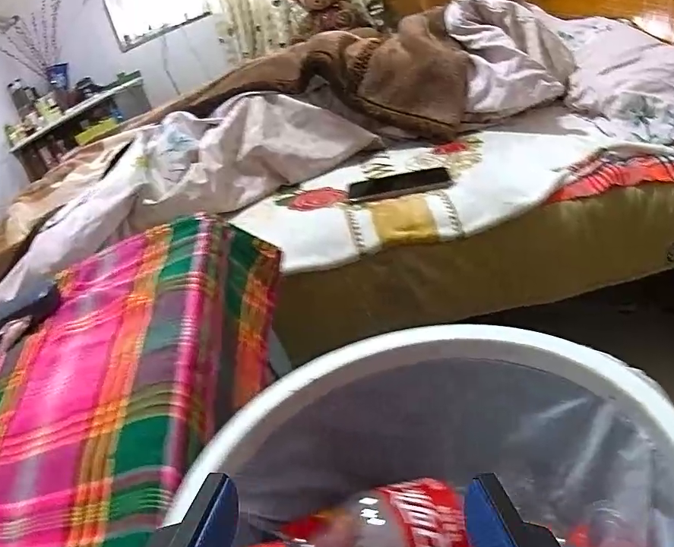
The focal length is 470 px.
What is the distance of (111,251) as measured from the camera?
49.0 centimetres

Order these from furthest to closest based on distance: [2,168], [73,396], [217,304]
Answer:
[2,168] > [217,304] > [73,396]

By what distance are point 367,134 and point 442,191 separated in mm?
250

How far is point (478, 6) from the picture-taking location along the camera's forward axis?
0.854m

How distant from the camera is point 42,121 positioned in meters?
2.146

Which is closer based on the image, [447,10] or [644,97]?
[644,97]

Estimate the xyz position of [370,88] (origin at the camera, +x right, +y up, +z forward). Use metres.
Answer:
(0.060, 0.350, 0.830)

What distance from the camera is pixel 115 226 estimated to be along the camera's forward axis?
2.246ft

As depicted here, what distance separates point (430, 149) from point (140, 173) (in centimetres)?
49.3

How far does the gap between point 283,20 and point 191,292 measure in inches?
96.14

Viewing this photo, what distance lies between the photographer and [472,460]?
239 mm

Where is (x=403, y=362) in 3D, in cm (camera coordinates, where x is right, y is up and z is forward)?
(3.5, -4.6, 23.9)

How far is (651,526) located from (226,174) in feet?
2.465

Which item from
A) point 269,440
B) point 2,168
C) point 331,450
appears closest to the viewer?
point 269,440

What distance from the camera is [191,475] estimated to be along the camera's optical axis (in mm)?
199

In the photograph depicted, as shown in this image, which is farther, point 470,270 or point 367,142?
point 367,142

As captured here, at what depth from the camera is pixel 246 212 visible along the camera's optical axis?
766mm

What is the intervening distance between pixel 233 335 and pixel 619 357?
0.756m

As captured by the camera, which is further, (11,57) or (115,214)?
(11,57)

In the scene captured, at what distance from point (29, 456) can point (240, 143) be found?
2.117 ft

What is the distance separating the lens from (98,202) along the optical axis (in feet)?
2.223

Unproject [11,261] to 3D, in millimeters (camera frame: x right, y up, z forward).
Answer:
(-521, 46, 624)

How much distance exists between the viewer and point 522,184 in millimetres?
617
